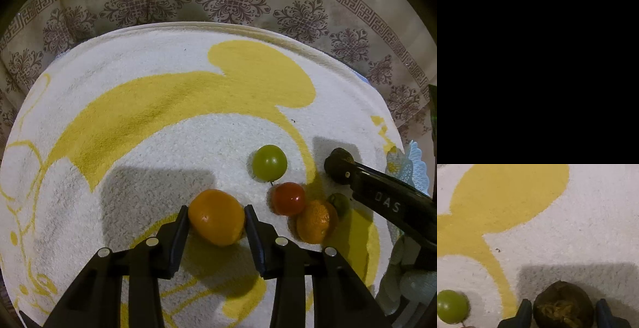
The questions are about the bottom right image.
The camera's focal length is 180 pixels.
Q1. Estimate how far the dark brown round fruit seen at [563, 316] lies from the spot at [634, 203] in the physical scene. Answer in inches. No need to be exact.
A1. 4 in.

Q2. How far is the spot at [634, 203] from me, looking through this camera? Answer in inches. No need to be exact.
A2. 5 in.

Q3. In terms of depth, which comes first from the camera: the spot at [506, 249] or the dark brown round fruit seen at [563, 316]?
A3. The dark brown round fruit seen at [563, 316].

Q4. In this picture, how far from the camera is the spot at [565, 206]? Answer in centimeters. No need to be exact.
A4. 16 cm.

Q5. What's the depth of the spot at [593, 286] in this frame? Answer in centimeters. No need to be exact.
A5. 12 cm.

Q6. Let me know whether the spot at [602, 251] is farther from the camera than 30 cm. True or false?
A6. False.

